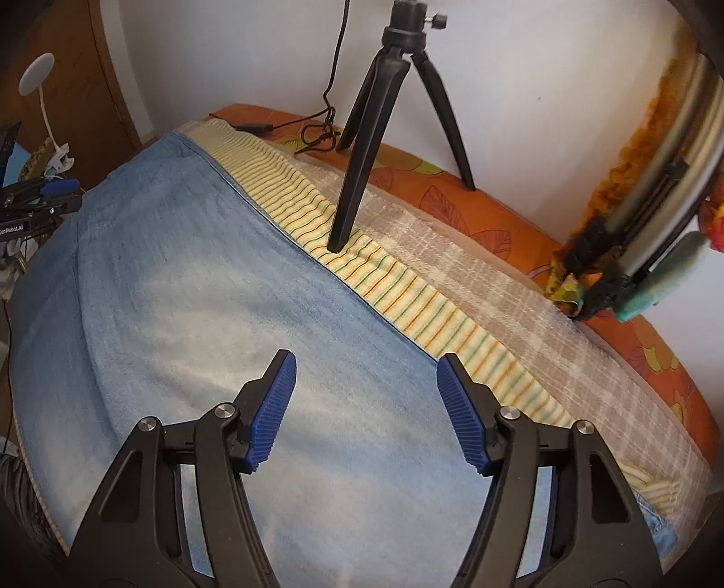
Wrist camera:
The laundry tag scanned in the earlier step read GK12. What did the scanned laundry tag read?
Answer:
GK12
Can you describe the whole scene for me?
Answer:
A large piece of blue denim with faded patches is spread out in front of a black gripper with blue pads. Behind it are a yellow striped cloth, a checked blanket and an orange leaf-patterned cover, with a black tripod standing on top. A pale wall is in the background, with a brown door on the left and some metal tubes leaning on the right.
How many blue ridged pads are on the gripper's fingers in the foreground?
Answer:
There are two blue ridged pads, one on each finger.
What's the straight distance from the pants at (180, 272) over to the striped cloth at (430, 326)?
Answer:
around 20.2 cm
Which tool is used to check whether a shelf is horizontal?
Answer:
A spirit level
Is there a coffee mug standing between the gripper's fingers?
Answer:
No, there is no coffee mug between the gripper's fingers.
